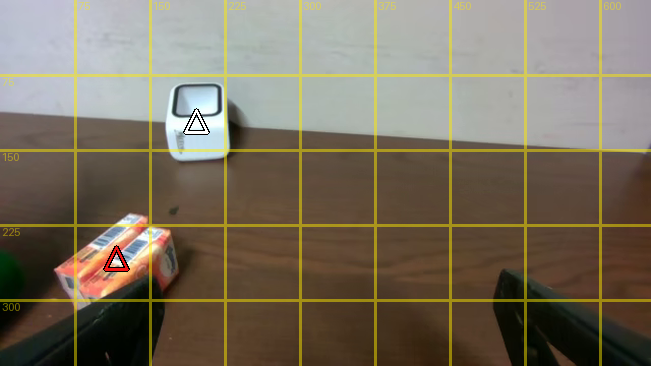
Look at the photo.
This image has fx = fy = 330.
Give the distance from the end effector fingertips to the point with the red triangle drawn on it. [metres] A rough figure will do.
0.23

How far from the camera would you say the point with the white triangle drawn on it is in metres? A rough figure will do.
0.48

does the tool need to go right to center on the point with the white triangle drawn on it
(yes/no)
no

